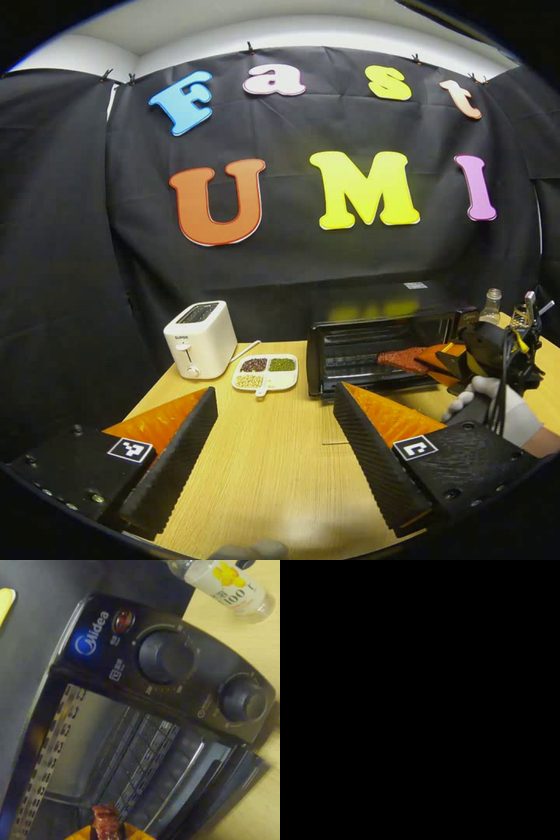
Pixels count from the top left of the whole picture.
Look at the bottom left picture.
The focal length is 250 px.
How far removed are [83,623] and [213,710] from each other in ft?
0.364

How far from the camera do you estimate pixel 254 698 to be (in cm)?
16.2

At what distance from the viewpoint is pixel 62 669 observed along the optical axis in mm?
132

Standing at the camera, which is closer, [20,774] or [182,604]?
[20,774]

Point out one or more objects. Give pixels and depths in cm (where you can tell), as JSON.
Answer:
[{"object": "food", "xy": [106, 833], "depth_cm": 10.9}, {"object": "knobs", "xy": [166, 657], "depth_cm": 14.2}, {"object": "oven", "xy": [139, 757]}, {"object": "bottle", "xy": [215, 578], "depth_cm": 24.4}]

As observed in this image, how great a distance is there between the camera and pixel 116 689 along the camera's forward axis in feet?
0.477

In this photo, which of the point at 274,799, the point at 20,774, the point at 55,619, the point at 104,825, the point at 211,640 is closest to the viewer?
the point at 104,825

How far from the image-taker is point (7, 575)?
44.2 cm

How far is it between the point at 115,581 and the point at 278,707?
47.0 cm

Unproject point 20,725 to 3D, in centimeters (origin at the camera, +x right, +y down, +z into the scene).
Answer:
(-27.0, 6.1, 50.5)

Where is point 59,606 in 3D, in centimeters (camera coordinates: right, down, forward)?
(-16.8, -24.3, 49.1)

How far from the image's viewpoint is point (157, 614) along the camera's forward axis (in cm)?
14.3

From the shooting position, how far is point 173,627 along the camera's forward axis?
0.148m

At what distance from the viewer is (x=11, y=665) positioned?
48.4cm

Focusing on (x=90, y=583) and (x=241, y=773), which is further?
(x=90, y=583)

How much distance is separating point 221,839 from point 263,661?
23.5cm

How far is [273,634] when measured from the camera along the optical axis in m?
0.264

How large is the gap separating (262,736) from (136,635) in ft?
0.598
